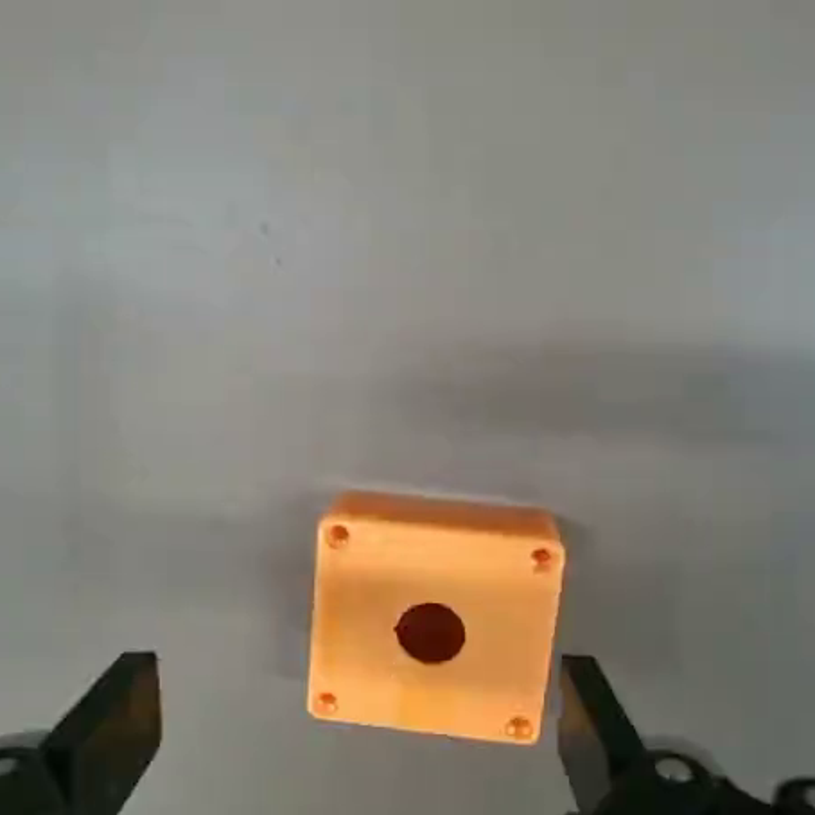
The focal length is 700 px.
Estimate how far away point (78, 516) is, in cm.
25.8
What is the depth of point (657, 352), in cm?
23.4
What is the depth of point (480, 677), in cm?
22.4
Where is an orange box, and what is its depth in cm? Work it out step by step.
Position in the image: (438, 591)
Endpoints: (314, 602), (553, 629)
Size in the image = √((553 - 314)² + (629 - 602)²) = 241 px
Real size ≈ 7.6 cm
Distance from the camera = focal length · real size / size in the image = 700 · 7.6 / 241 = 22.1 cm
